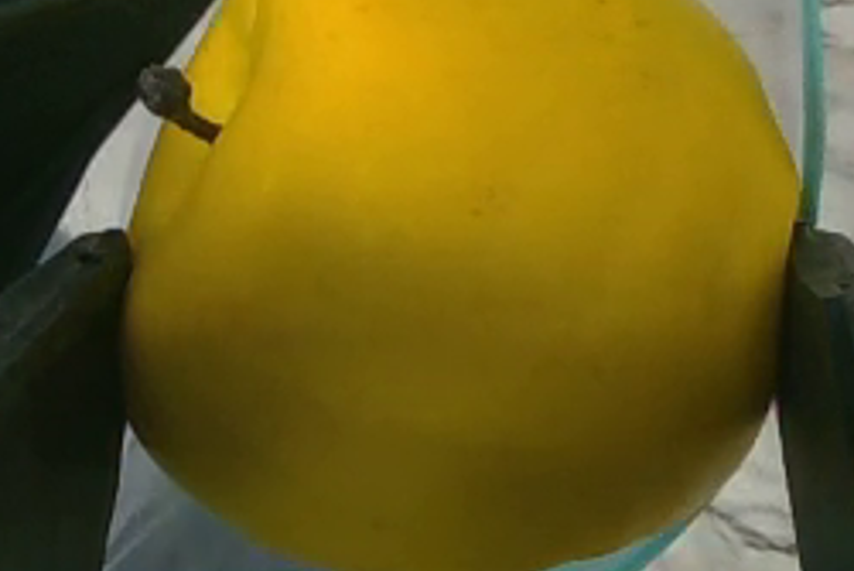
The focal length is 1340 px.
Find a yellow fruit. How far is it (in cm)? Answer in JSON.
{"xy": [459, 285], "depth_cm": 11.5}
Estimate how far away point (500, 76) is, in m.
0.120
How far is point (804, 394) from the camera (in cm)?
12.9
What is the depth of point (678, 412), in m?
0.124
